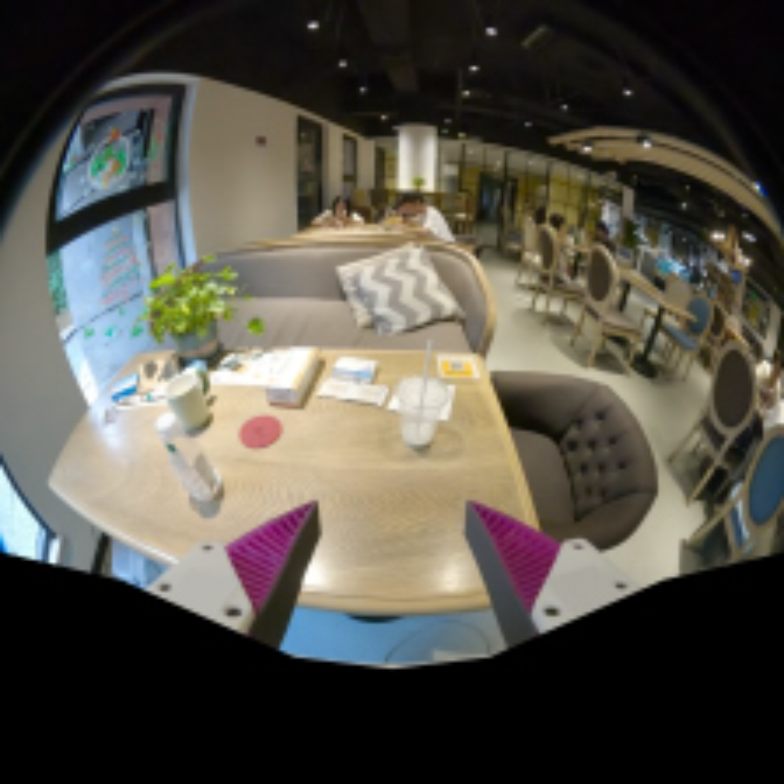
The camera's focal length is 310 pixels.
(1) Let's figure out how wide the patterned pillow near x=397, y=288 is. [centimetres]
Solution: approximately 43.5cm
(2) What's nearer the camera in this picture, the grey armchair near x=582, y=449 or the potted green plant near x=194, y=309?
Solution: the potted green plant
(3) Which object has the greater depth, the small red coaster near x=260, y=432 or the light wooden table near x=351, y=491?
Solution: the small red coaster
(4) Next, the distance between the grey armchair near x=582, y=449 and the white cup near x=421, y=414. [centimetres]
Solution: approximately 60.6cm
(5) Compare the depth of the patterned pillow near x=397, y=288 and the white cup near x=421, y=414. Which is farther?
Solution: the patterned pillow
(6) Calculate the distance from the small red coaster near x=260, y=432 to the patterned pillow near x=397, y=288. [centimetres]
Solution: approximately 99.3cm
